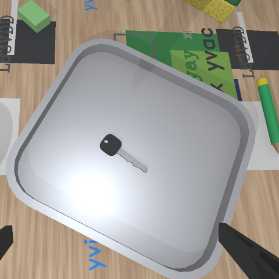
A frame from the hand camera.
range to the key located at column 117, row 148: 23.5 cm
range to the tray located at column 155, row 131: 25.3 cm
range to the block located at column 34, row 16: 24.8 cm
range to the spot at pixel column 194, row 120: 26.7 cm
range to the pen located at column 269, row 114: 28.3 cm
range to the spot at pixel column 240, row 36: 31.8 cm
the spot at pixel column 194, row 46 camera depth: 29.9 cm
